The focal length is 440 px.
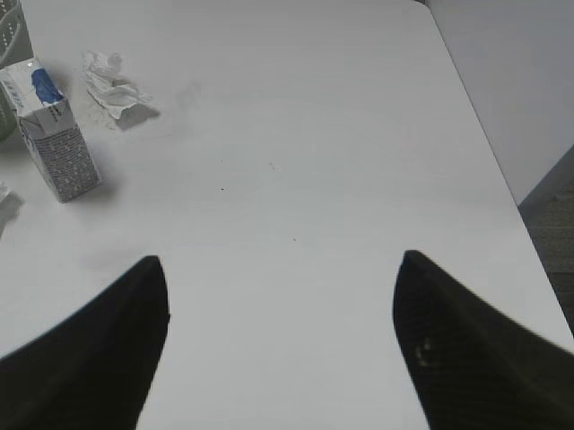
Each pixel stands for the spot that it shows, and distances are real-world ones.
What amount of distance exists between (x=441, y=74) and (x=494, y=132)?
0.349ft

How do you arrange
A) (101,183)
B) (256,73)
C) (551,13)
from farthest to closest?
(256,73) → (101,183) → (551,13)

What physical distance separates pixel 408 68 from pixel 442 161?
0.468ft

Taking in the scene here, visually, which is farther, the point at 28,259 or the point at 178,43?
the point at 178,43

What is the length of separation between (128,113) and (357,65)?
25.4cm

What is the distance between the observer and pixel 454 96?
1.575ft

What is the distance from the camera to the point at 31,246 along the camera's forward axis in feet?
1.179

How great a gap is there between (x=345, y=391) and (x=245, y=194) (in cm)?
18.1

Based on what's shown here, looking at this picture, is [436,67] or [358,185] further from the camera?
[436,67]

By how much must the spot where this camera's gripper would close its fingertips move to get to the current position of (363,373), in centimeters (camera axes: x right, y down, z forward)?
(5.2, 9.4, 18.1)

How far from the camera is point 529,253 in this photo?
0.361 metres

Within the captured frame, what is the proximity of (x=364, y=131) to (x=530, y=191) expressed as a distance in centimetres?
15.7

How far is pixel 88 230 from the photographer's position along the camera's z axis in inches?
14.46

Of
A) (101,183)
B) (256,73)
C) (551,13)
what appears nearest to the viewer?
(551,13)

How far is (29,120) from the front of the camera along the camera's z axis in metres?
0.304

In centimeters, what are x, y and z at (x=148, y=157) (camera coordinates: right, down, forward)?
(-13.2, -3.9, 41.6)

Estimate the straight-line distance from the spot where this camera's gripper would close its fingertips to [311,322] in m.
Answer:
0.214

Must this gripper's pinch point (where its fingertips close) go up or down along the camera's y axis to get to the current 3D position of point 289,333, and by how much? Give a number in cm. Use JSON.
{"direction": "down", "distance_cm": 7.2}

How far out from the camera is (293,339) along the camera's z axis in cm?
31.6

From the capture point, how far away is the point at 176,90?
0.470m

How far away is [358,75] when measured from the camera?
19.41 inches

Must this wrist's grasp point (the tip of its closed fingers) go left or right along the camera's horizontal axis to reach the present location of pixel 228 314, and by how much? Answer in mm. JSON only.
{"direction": "left", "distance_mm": 44}

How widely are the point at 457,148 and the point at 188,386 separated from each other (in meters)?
0.321

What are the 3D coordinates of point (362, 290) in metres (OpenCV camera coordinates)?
(0.056, 0.071, 0.337)

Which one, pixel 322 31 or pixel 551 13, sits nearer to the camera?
pixel 551 13

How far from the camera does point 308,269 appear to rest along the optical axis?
348 millimetres

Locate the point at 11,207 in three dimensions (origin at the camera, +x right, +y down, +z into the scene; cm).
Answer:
(-23.6, 0.7, 37.8)
